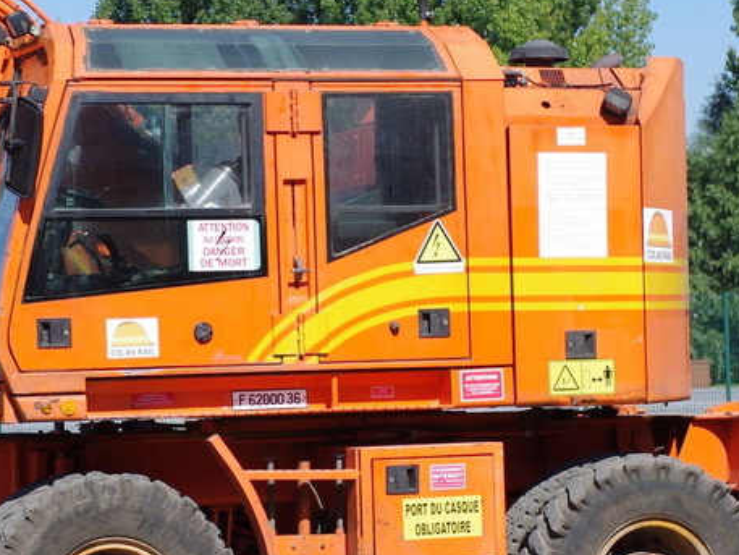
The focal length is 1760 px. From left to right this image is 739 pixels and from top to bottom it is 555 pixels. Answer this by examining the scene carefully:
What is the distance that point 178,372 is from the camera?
828 centimetres

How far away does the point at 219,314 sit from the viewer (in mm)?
8348

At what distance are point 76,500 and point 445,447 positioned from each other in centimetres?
186

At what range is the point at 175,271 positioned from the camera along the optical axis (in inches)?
327

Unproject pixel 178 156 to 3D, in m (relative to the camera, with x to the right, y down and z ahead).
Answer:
(-0.91, -0.58, 8.36)

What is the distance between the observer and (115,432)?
8648 millimetres

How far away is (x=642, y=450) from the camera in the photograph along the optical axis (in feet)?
31.1

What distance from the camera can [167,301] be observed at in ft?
27.1

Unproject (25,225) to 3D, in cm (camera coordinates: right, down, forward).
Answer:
(-160, -24, 813)

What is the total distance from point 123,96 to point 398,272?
158cm

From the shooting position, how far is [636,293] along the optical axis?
29.8 ft

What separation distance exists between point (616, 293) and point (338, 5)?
139 feet

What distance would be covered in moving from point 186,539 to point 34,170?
6.07ft

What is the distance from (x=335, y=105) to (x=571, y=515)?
2.33 meters

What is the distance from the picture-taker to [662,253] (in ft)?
30.4

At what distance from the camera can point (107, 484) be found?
26.4ft

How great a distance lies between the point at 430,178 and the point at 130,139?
4.93 feet

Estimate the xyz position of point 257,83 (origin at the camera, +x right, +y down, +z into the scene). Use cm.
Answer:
(-54, -94, 852)
